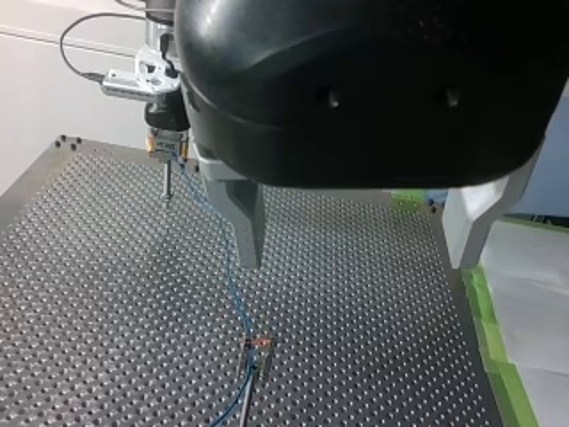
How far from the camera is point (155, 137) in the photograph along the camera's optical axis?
2.891 ft

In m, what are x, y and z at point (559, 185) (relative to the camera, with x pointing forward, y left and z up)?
(1.208, -0.627, 0.063)

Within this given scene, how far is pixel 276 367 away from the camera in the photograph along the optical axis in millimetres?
706

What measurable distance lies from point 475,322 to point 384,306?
14.9cm

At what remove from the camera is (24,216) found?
895 mm

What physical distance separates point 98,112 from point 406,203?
38.12 inches

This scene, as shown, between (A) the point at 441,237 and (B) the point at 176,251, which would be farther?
(A) the point at 441,237

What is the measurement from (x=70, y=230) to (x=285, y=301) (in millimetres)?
362

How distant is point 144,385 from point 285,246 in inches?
14.09

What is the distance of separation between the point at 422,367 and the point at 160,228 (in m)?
0.478

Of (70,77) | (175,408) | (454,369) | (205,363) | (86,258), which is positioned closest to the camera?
(175,408)

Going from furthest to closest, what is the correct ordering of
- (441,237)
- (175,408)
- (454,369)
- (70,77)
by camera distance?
(70,77) → (441,237) → (454,369) → (175,408)

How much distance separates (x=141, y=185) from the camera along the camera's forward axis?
102.3 centimetres

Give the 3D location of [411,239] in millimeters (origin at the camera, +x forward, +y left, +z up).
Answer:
(1012, -241, -49)

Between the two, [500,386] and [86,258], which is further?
[86,258]

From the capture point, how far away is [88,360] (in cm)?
67.6

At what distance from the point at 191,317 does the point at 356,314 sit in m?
0.246

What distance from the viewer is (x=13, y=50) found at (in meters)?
1.521

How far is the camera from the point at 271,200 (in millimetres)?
1053

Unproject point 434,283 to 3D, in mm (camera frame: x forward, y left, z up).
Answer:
(907, -256, -120)

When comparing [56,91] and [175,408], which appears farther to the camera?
[56,91]

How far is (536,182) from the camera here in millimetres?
1212

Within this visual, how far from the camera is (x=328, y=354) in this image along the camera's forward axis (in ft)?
2.419
